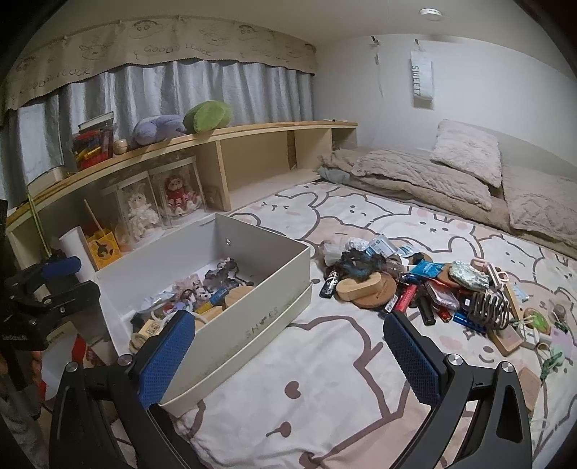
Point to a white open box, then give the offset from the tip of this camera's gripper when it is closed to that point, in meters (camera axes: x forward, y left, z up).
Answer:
[252, 325], offset (0.151, 0.051, -0.065)

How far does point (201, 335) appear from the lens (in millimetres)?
213

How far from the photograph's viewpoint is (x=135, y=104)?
0.557 meters

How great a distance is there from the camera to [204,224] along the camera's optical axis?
0.468 m

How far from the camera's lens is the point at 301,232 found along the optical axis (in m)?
0.652

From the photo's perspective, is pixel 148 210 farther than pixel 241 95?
No

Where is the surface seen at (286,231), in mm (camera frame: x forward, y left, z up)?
(661, 11, 51)

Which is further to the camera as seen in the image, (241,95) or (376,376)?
(241,95)

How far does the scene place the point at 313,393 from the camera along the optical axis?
0.251 m

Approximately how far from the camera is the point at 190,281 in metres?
0.439

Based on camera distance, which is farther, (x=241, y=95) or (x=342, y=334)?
(x=241, y=95)

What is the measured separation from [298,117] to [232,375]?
1.408m

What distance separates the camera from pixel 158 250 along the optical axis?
1.287ft

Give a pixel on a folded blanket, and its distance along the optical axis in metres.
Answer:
(450,170), 0.771 metres

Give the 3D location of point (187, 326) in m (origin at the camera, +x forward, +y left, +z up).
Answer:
(0.097, 0.051, -0.039)

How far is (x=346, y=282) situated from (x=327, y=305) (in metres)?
0.061

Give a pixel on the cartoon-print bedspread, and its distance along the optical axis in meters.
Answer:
(343, 389), 0.252 meters

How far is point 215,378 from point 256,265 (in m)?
0.256

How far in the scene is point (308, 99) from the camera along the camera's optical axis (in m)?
1.272

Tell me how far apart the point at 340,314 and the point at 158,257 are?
372 mm
